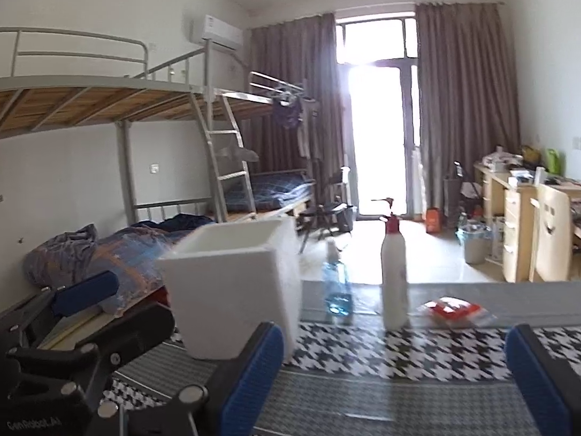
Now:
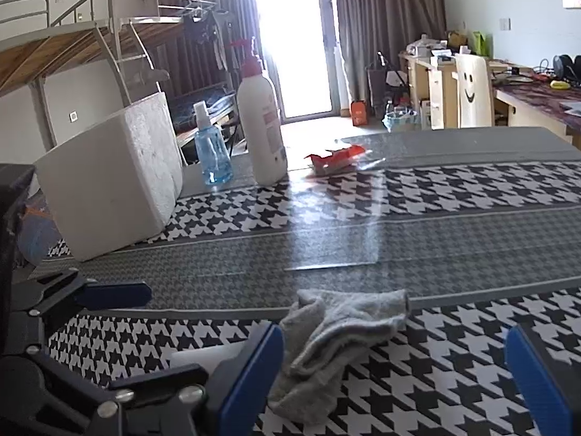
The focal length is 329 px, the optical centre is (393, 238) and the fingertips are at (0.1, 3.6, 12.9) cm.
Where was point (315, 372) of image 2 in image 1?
out of view
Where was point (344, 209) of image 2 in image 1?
[470, 369]
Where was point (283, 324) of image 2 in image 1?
out of view
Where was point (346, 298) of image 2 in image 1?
out of view
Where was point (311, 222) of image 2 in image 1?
[443, 378]
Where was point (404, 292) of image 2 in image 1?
out of view
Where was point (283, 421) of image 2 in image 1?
out of view
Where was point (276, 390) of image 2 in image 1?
out of view
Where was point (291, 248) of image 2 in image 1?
[431, 402]
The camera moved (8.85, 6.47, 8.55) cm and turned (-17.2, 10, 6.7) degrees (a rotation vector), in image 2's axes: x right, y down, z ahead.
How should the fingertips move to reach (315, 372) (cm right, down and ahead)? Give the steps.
Same point in image 1: out of view, so can't triangulate
Depth by eye: about 15.3 cm
Right of the camera: about -3.9 cm
Down from the camera: about 6.8 cm
From the fingertips = (right, down, depth) - fingertips = (-3.9, 6.8, 15.3) - (0.1, 3.6, 12.9) = (-4.0, 3.2, 2.4) cm
Between the fingers? no
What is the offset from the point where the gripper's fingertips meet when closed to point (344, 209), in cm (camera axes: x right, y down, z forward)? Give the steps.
Same point in image 1: (470, 369)
Lens distortion: too large to triangulate
Depth by eye: about 34.2 cm
Right of the camera = (x - centre x) * depth / focal length = (344 - 393) * 34.2 / 329 = -5.1 cm
Down from the camera = (y - centre y) * depth / focal length = (209 - 238) * 34.2 / 329 = -3.0 cm
From the fingertips = (right, down, depth) - fingertips = (-5.1, -3.0, 34.2) - (0.1, 3.6, 12.9) = (-5.2, -6.6, 21.3) cm
Between the fingers? no
